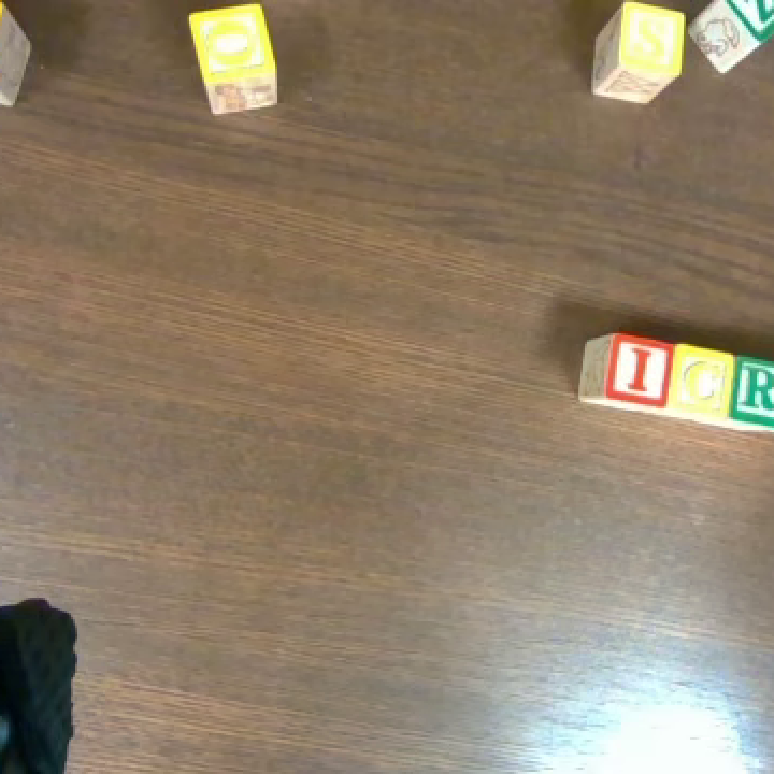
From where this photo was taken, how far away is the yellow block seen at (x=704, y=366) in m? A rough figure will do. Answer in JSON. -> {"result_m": 0.32}
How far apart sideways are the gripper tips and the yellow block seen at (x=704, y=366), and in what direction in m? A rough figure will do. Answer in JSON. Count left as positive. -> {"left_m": -0.13}
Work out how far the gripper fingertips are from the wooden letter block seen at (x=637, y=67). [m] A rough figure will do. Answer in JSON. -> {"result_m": 0.30}
